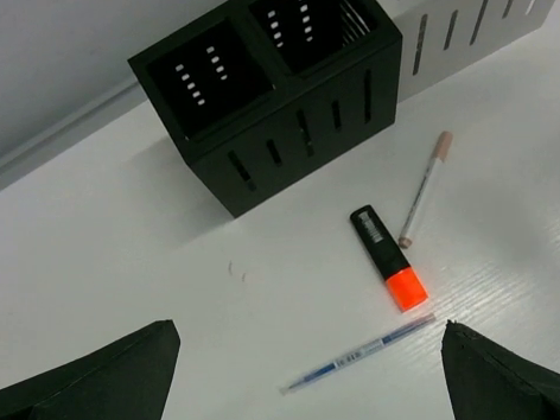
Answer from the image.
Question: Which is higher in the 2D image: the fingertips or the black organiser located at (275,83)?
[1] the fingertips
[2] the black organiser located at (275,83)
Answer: 2

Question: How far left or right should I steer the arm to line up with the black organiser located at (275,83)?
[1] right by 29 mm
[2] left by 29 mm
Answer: 2

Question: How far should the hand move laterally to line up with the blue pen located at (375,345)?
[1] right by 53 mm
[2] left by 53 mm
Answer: 1

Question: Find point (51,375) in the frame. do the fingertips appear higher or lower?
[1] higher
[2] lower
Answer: 1

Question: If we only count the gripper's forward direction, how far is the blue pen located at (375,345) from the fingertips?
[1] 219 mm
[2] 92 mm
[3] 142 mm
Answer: 3

